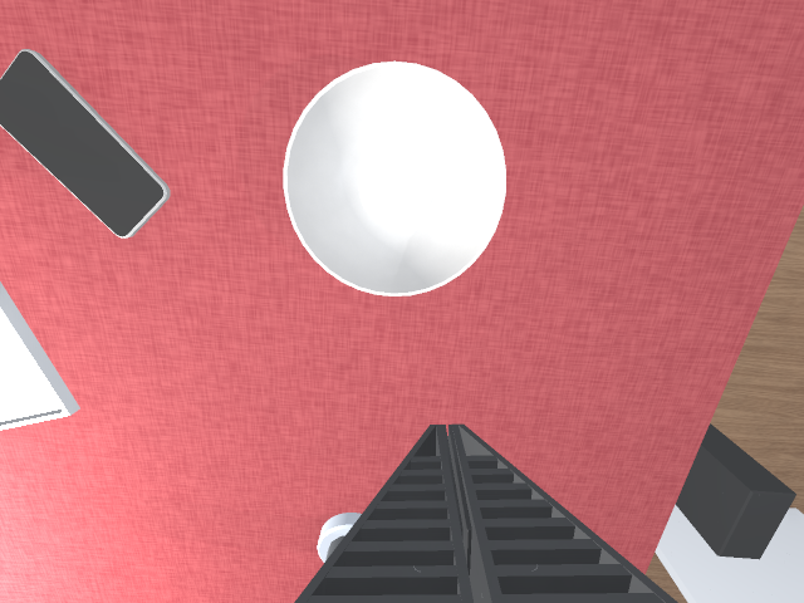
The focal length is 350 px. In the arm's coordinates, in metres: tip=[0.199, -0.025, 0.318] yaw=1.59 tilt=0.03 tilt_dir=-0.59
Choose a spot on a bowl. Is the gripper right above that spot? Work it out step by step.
Bowl: at (395, 179)
Spot straight below the gripper: (422, 261)
Gap right in the image ≈ -0.024 m
Gap up in the image ≈ 0.072 m
Image right, in the arm's axes = (cos(yaw), sin(yaw)) = (cos(1.59), sin(1.59)) = (-0.019, 1.000)
Image up, in the arm's axes = (-sin(yaw), cos(yaw)) = (-1.000, -0.019)
Move = gap right * image right + gap up * image up = -0.024 * (-0.019, 1.000) + 0.072 * (-1.000, -0.019) = (-0.072, -0.025) m
New position = tip + move = (0.199, -0.025) + (-0.072, -0.025) = (0.127, -0.050) m
Distance to move = sqrt((-0.072)^2 + (-0.025)^2) = 0.076 m
Lined up (within 0.02 m)? 0.076 >= 0.02, so no
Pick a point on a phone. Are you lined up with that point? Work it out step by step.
Phone: at (78, 145)
Spot straight below the gripper: (422, 261)
Gap right in the image ≈ -0.303 m
Gap up in the image ≈ 0.108 m
Image right, in the arm's axes = (cos(yaw), sin(yaw)) = (cos(1.59), sin(1.59)) = (-0.019, 1.000)
Image up, in the arm's axes = (-sin(yaw), cos(yaw)) = (-1.000, -0.019)
Move = gap right * image right + gap up * image up = -0.303 * (-0.019, 1.000) + 0.108 * (-1.000, -0.019) = (-0.102, -0.305) m
New position = tip + move = (0.199, -0.025) + (-0.102, -0.305) = (0.097, -0.330) m
Distance to move = sqrt((-0.102)^2 + (-0.305)^2) = 0.322 m
Lined up (within 0.02 m)? 0.322 >= 0.02, so no
